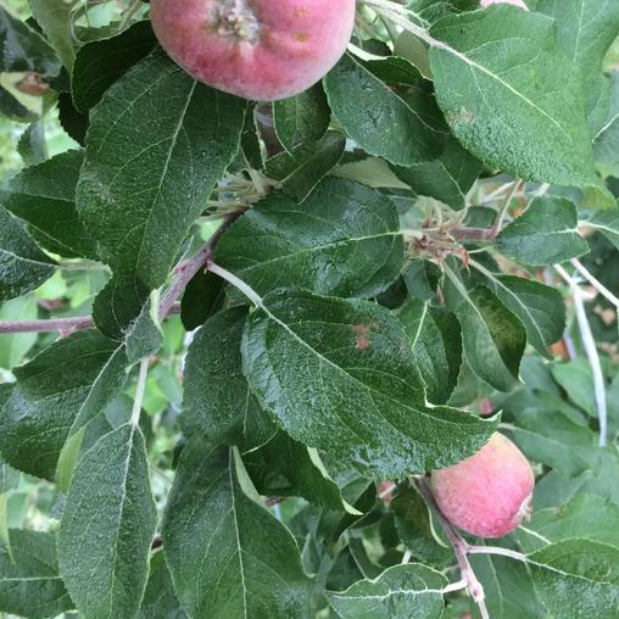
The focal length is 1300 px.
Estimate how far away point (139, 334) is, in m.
0.353
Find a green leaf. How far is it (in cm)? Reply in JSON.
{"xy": [351, 385], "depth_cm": 34.8}
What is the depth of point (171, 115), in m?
0.326
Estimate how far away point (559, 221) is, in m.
0.426
